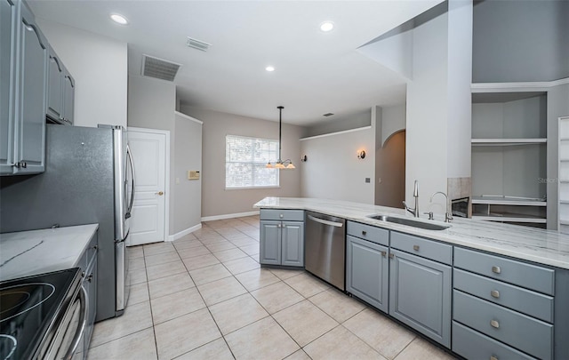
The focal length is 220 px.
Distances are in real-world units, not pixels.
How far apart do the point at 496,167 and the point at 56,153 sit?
609 centimetres

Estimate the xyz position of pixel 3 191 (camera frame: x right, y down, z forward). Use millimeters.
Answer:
(-2099, 86, 1636)

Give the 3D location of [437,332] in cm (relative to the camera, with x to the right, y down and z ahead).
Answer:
(119, 118, 170)

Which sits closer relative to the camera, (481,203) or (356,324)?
(356,324)

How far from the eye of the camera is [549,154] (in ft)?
10.6

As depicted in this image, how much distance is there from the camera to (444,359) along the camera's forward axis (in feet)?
5.36

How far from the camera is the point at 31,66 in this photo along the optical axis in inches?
57.0

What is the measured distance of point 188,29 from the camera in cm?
256

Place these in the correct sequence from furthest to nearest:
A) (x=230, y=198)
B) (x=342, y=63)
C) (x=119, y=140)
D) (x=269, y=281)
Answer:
(x=230, y=198) > (x=342, y=63) > (x=269, y=281) > (x=119, y=140)

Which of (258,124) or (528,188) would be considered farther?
(258,124)

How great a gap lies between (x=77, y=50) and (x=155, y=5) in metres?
1.25

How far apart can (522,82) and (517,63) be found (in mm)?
416

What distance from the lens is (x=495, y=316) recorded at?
144 centimetres

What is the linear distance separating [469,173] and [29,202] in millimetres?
5321

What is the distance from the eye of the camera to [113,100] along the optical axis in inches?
109

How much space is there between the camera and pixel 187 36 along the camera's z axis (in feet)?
8.80

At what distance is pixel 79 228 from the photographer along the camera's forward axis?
1.80 metres

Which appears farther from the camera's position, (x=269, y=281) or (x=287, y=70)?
(x=287, y=70)

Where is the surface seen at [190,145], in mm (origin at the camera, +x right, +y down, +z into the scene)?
(-2055, -760, 4805)

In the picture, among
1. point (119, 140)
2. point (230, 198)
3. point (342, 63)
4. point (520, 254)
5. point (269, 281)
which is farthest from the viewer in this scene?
point (230, 198)

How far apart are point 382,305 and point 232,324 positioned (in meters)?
1.41

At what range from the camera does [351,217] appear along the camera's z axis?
7.70ft

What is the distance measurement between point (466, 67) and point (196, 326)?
4.93 m
